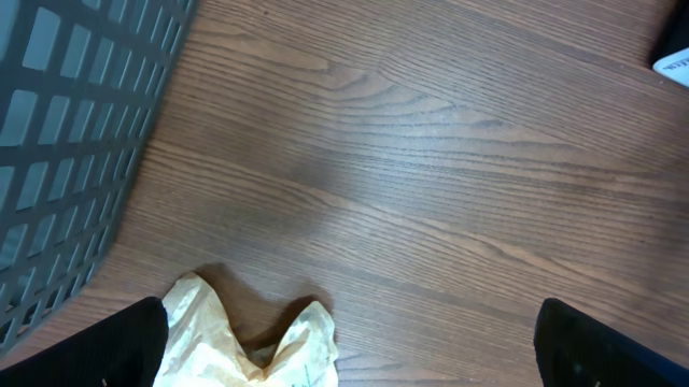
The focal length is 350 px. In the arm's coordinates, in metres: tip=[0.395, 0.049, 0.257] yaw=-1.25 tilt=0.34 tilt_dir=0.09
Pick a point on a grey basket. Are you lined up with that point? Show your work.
Grey basket: at (89, 49)
Spot straight below the gripper: (326, 195)
Offset right in the picture ≈ -0.128 m
Offset up in the picture ≈ 0.098 m
Picture right, in the arm's axes = (cos(yaw), sin(yaw)) = (cos(-1.25), sin(-1.25)) = (0.315, -0.949)
Picture up, in the arm's axes = (-sin(yaw), cos(yaw)) = (0.949, 0.315)
Move = offset right * picture right + offset up * picture up = -0.128 * (0.315, -0.949) + 0.098 * (0.949, 0.315) = (0.053, 0.152) m
Target = tip + move = (0.395, 0.049) + (0.053, 0.152) = (0.448, 0.201) m
Length of the move = sqrt(0.053^2 + 0.152^2) = 0.161 m
Lined up (within 0.02 m)? 0.161 >= 0.02, so no
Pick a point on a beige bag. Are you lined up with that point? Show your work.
Beige bag: at (207, 361)
Spot straight below the gripper: (326, 195)
Offset right in the picture ≈ -0.107 m
Offset up in the picture ≈ -0.142 m
Picture right, in the arm's axes = (cos(yaw), sin(yaw)) = (cos(-1.25), sin(-1.25)) = (0.315, -0.949)
Picture up, in the arm's axes = (-sin(yaw), cos(yaw)) = (0.949, 0.315)
Move = offset right * picture right + offset up * picture up = -0.107 * (0.315, -0.949) + (-0.142) * (0.949, 0.315) = (-0.168, 0.057) m
Target = tip + move = (0.395, 0.049) + (-0.168, 0.057) = (0.227, 0.106) m
Length of the move = sqrt((-0.168)^2 + 0.057^2) = 0.177 m
Lined up (within 0.02 m)? 0.177 >= 0.02, so no
